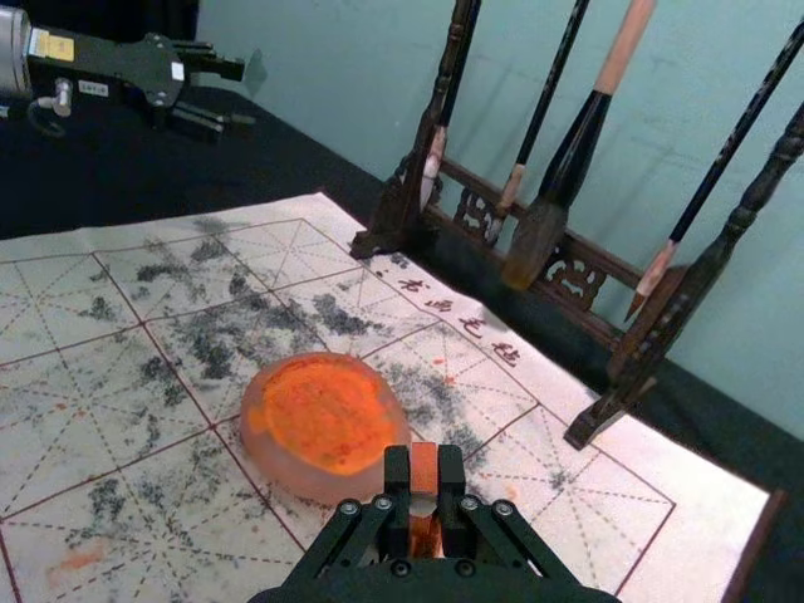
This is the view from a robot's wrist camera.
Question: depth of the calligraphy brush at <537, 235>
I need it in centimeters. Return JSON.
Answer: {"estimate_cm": 33.5}

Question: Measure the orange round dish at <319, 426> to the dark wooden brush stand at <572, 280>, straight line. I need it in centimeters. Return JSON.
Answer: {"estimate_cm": 20.5}

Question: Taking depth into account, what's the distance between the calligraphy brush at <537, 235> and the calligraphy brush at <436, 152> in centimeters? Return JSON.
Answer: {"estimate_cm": 12.6}

